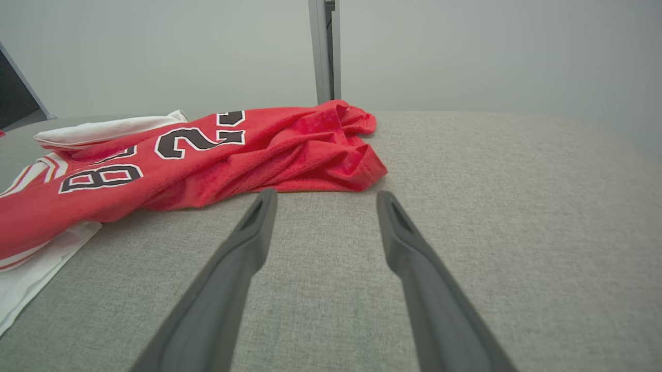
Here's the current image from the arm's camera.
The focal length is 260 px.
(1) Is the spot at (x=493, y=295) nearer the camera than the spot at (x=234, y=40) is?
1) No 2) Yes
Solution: 2
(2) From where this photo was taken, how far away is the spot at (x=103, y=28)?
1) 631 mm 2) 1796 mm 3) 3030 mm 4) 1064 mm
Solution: 1
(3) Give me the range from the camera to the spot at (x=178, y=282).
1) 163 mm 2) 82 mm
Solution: 1
